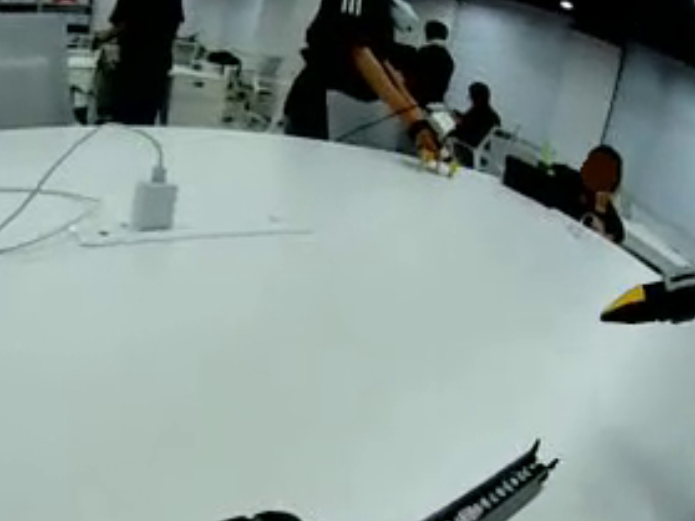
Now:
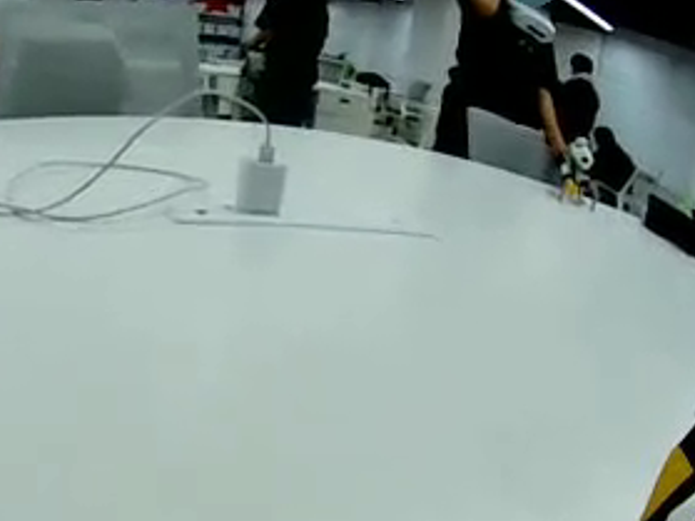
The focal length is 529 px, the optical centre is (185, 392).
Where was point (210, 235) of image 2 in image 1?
[114, 254]
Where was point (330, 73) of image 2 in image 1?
[182, 56]
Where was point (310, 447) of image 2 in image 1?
[249, 436]
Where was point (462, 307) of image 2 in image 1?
[343, 297]
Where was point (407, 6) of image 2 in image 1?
out of view
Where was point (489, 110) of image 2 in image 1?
[348, 94]
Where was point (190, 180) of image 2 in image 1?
[85, 200]
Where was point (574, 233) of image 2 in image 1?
[434, 204]
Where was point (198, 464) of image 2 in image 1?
[170, 463]
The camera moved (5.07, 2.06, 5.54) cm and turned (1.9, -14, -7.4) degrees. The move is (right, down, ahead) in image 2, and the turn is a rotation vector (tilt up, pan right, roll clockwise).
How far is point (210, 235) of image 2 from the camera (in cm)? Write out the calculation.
Match in image 1: (114, 254)
Lens distortion: small
Corrected for the turn = (114, 254) rotated by (-1.9, 14, 7.4) degrees = (261, 273)
Parallax in x = 261 - 210 = 51 px
Pixels from centre = 261 - 185 = 76 px
Depth = (focal length * move right - pixels from centre * move ahead) / parallax = (529 * 5.07 - 76 * 5.54) / 51 = (2682.03 - 421.04) / 51 = 2260.99 / 51 = 44.3 cm
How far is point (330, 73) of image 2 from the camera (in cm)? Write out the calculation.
Match in image 1: (182, 56)
Lens distortion: too large to triangulate
Estimated depth ≈ 441.0 cm
